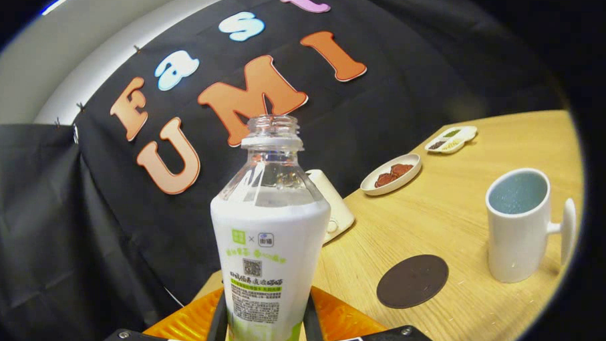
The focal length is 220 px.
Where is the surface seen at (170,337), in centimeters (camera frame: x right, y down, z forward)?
(-5.6, 8.5, 5.6)

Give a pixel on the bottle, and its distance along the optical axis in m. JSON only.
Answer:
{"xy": [267, 261], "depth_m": 0.084}

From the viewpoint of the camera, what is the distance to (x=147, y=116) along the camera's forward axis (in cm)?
76.4

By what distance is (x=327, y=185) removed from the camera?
0.445m

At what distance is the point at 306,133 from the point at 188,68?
0.620m

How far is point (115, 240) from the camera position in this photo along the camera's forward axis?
61.4 centimetres

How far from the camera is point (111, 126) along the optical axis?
0.766 meters

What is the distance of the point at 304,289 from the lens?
9.7 centimetres

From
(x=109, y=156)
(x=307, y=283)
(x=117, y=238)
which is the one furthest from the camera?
(x=109, y=156)

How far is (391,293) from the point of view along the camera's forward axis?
7.27 inches

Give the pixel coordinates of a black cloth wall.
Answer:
(33, 229)

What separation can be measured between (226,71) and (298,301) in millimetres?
904

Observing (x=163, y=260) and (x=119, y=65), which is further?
(x=119, y=65)

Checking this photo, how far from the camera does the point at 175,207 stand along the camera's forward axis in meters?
0.755

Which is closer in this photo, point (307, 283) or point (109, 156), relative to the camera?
point (307, 283)

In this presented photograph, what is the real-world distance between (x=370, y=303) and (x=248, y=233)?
0.199 metres

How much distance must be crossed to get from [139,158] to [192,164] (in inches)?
11.12

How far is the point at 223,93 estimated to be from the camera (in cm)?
74.6

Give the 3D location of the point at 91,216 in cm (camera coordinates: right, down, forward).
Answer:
(-88.5, 19.4, 58.2)
